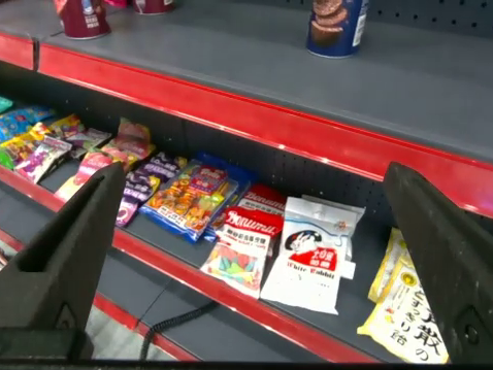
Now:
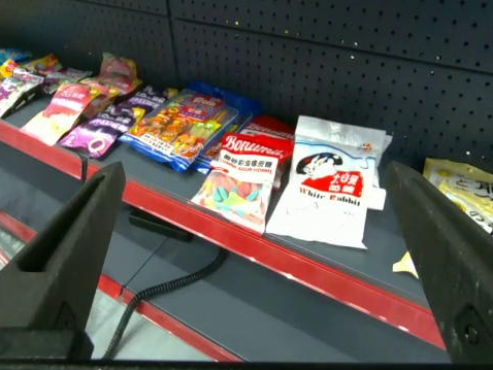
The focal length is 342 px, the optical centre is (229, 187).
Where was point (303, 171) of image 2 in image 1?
[290, 247]
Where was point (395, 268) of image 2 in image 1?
[359, 331]
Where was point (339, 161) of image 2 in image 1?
[319, 238]
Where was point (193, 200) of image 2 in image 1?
[202, 268]
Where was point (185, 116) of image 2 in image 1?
[194, 189]
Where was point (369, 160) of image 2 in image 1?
[343, 238]
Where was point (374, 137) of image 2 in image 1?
[348, 216]
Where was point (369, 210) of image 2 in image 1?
[342, 279]
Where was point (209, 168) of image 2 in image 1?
[215, 237]
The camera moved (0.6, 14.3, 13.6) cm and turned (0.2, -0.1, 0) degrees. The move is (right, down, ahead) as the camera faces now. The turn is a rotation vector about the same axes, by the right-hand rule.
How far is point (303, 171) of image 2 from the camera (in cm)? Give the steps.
Match in image 1: (290, 247)
Lens distortion: small
Corrected for the turn = (290, 247) rotated by (-0.2, 0.1, 0) degrees = (291, 248)
Parallax in y = 248 - 171 = 77 px
Pixels from centre = 248 - 187 = 61 px
Depth = (focal length * move down - pixels from centre * move ahead) / parallax = (342 * 14.3 - 61 * 13.6) / 77 = (4890.6 - 829.6) / 77 = 4061 / 77 = 52.7 cm
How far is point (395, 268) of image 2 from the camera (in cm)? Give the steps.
Match in image 1: (359, 331)
Lens distortion: small
Corrected for the turn = (359, 331) rotated by (-0.2, 0.1, 0) degrees = (360, 333)
Parallax in y = 333 - 268 = 65 px
Pixels from centre = 333 - 187 = 146 px
Depth = (focal length * move down - pixels from centre * move ahead) / parallax = (342 * 14.3 - 146 * 13.6) / 65 = (4890.6 - 1985.6) / 65 = 2905 / 65 = 44.7 cm
